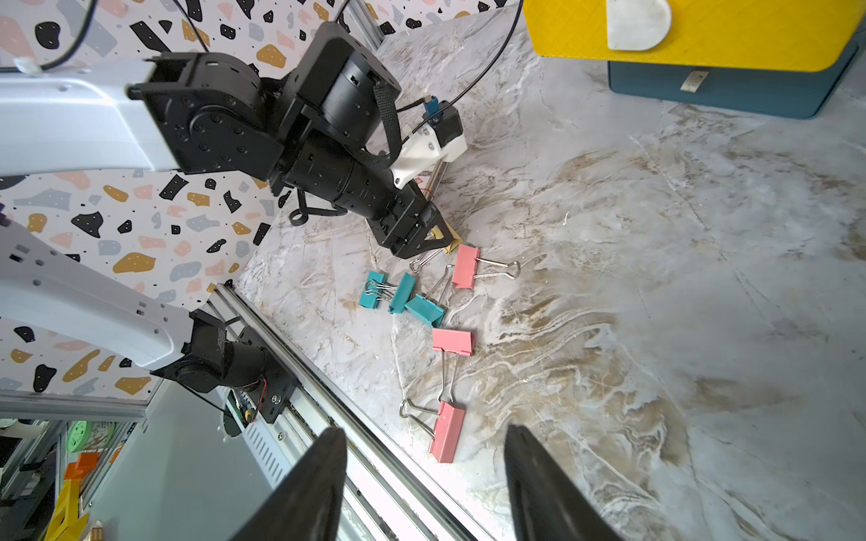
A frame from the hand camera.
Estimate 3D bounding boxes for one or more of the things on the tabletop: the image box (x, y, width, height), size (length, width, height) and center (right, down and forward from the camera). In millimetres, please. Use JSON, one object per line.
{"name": "pink binder clip", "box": [428, 402, 38, 61], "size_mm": [50, 27, 19], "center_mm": [14, 157, 318]}
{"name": "pink binder clip", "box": [433, 328, 41, 28], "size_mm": [47, 23, 16], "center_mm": [25, 78, 354]}
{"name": "teal binder clip", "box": [405, 294, 40, 34], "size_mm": [50, 25, 16], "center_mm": [-9, 48, 389]}

